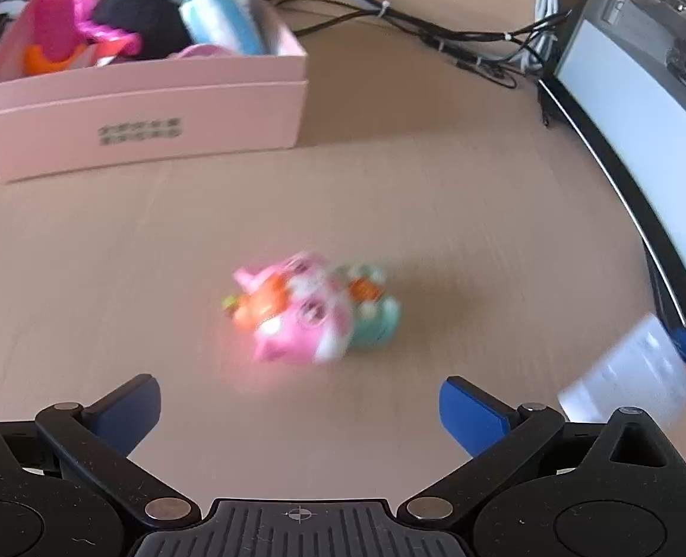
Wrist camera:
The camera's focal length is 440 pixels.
3D dist the hub @ (624, 373) to pixel (209, 494) ... 176 mm
the hub @ (624, 373) vs the pink box @ (143, 118) farther ... The pink box
spatial distance pixel (634, 101) to the pink box @ (143, 118) ... 402 mm
pixel (30, 282) distance from viewpoint ... 183 mm
